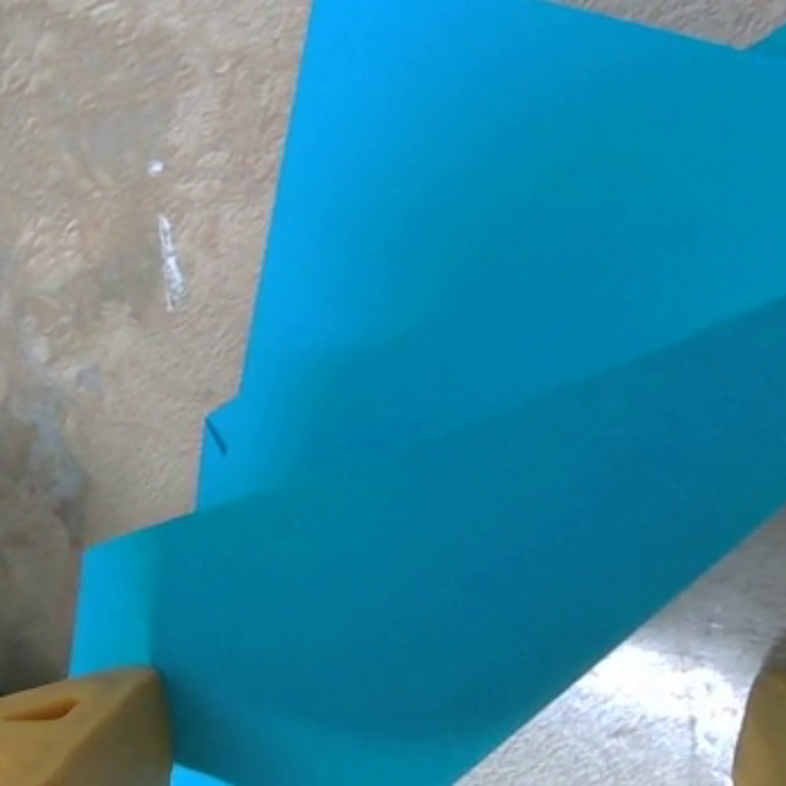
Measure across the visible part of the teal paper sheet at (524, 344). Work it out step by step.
Actual size ≈ 6.8 cm
Endpoints: (300, 78), (710, 564)
Size in the image = √((710 − 300)² + (564 − 78)²) = 636 px
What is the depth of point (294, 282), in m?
0.105
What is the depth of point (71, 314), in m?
0.128
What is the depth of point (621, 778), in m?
0.101
